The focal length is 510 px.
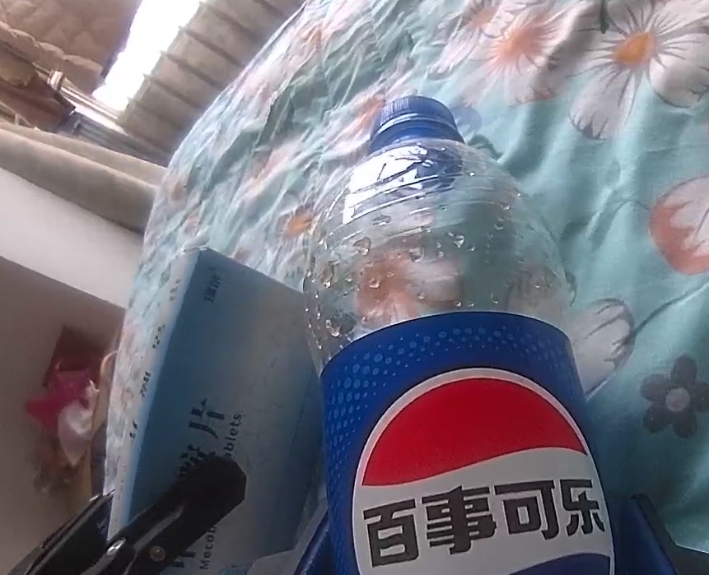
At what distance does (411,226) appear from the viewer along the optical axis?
0.126 m

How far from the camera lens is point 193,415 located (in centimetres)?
17.0

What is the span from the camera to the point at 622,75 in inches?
4.99

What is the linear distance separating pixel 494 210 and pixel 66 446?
1512 millimetres

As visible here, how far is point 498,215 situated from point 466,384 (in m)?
0.050

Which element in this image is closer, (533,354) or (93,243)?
(533,354)

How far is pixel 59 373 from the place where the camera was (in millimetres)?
1316

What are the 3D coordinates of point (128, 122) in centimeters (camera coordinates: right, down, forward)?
(-120.2, -88.3, 237.2)

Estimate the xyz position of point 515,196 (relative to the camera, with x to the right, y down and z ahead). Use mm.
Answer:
(41, -25, 128)

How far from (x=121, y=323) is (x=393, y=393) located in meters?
1.382

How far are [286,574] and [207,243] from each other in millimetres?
282

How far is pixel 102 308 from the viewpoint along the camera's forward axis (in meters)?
1.263

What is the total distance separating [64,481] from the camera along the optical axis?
4.408 ft

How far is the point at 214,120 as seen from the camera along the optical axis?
44.4 centimetres

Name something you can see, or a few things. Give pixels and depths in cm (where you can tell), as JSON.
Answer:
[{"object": "bottle", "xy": [475, 518], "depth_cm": 8.0}, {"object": "box", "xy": [212, 370]}]

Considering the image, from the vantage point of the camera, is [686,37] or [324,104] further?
[324,104]

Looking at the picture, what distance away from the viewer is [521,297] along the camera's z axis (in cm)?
11.2
